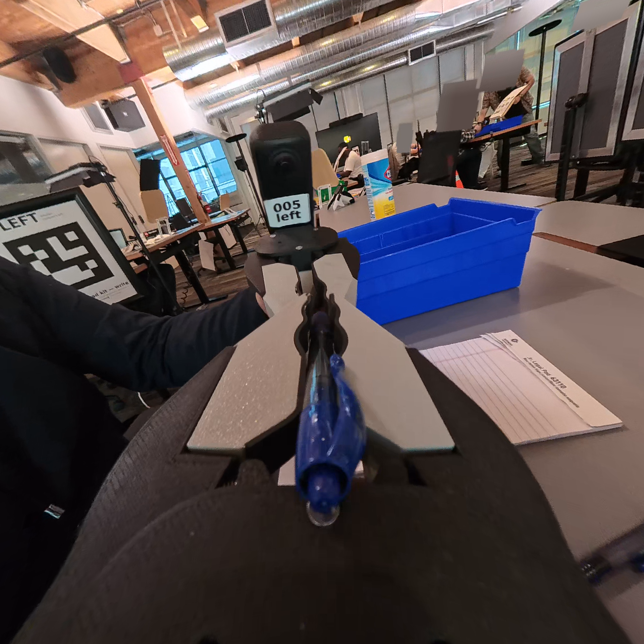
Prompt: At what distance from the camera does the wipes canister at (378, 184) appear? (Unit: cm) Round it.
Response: Looks like 86cm.

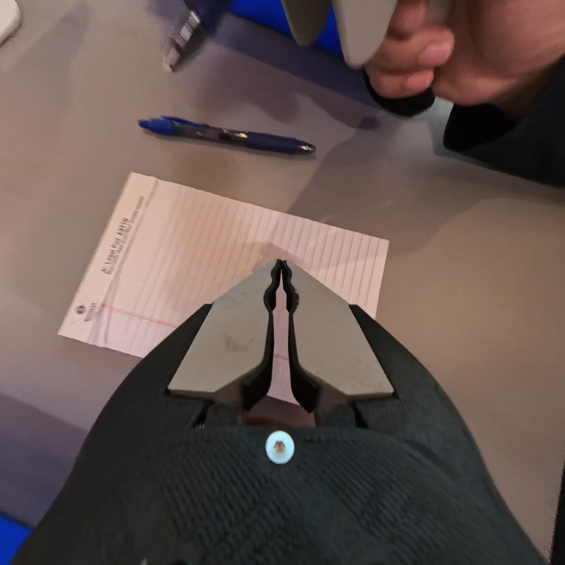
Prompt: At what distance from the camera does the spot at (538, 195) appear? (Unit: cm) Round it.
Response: Looks like 19cm.

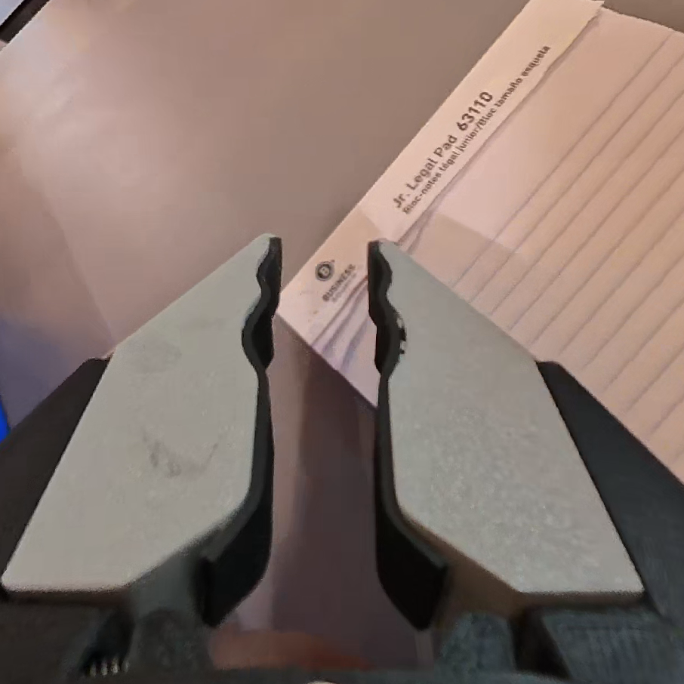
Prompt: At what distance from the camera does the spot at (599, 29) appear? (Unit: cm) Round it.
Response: Looks like 17cm.

